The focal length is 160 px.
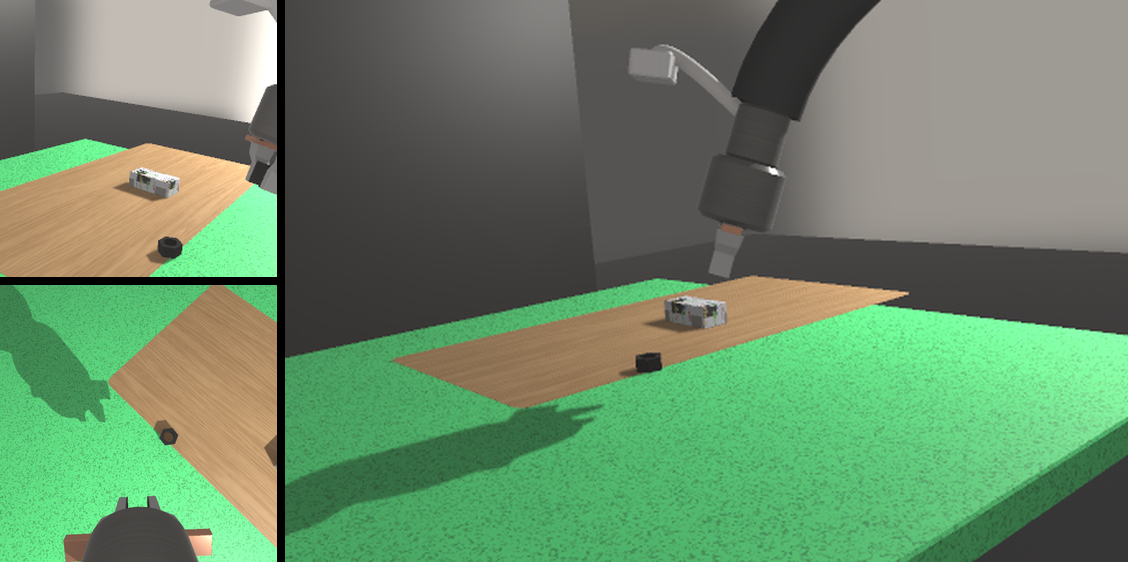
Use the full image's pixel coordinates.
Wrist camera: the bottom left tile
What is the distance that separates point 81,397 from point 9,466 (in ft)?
0.55

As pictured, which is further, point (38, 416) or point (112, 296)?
point (112, 296)

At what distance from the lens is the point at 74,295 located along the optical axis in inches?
13.53

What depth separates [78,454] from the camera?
278 millimetres

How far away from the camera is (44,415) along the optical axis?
0.966ft

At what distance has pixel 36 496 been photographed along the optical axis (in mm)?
268

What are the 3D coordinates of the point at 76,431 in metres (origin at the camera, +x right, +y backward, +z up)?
(-0.107, -0.286, -0.013)

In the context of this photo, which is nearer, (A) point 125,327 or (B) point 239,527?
(B) point 239,527

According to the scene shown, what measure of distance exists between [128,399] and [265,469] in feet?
0.81

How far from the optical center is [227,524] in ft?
0.81

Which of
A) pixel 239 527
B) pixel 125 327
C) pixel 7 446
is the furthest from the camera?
pixel 125 327

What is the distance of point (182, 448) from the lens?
10.70 inches

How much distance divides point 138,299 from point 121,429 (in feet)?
0.88

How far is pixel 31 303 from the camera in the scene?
0.34 m

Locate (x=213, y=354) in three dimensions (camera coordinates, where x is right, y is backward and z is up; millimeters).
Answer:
(138, -302, 127)

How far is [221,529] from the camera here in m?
0.25

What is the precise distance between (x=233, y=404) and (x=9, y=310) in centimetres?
48.1

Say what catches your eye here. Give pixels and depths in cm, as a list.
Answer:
- nut (173, 434): 26.5 cm
